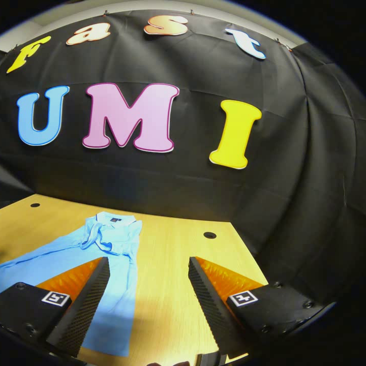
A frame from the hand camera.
Looking at the wooden table located at (173, 265) and the spot at pixel (233, 133), what sits nearer the lens is the wooden table located at (173, 265).
Looking at the spot at pixel (239, 281) and the spot at pixel (269, 96), what sits nearer the lens is the spot at pixel (239, 281).
Looking at the spot at pixel (182, 78) and the spot at pixel (72, 161), what sits nearer the lens is the spot at pixel (182, 78).
